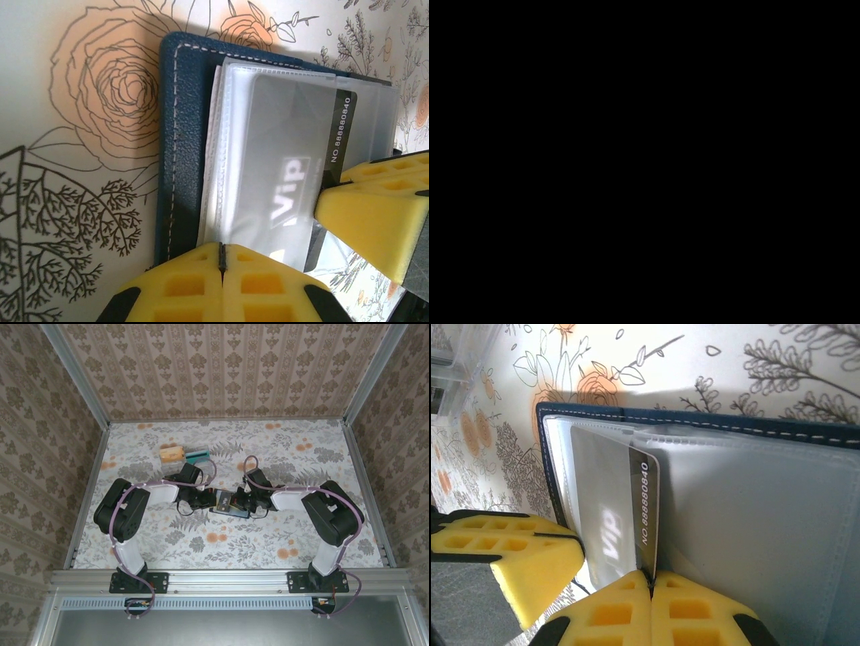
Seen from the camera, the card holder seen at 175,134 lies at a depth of 3 inches.
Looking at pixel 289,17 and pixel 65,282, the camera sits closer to pixel 65,282.
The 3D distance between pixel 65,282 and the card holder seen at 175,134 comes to 2 inches.
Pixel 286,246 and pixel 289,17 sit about 4 inches from each other.
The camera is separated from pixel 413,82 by 8 inches.
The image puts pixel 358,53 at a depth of 5 inches.
